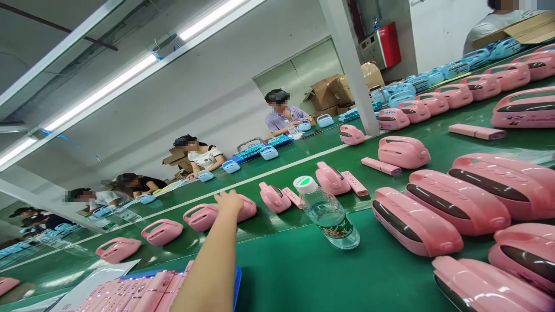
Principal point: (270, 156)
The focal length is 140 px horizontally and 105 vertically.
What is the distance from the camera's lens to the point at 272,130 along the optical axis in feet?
4.835

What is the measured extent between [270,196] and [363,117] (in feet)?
1.986

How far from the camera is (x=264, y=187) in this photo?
437 mm

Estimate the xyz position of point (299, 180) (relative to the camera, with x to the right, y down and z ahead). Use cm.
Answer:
(4.5, 5.0, 21.2)

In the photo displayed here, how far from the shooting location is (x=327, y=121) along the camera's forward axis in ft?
3.643

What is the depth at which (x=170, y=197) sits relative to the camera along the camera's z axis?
1769 mm

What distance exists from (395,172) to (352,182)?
0.129m

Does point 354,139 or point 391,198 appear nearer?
point 391,198

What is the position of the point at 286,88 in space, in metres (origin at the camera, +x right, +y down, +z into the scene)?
(0.353, -1.945, 2.913)

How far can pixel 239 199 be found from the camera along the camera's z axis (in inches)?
15.63

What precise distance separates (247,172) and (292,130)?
1.963 ft

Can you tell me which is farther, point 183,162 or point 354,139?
point 183,162

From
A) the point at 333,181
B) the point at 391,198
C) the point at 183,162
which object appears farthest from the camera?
the point at 183,162

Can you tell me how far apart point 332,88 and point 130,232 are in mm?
3509

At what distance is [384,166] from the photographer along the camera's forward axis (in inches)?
16.59

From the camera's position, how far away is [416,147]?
0.355 meters

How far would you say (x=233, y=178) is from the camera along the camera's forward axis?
3.705 ft

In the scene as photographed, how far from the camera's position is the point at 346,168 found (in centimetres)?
52.0

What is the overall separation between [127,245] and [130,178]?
187.5 centimetres

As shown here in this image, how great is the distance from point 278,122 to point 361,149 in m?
1.004

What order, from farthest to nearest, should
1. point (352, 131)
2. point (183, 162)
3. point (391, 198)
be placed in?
point (183, 162)
point (352, 131)
point (391, 198)

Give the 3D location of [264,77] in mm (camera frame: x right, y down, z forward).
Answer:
(-124, -2090, 2690)

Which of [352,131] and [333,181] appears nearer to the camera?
[333,181]
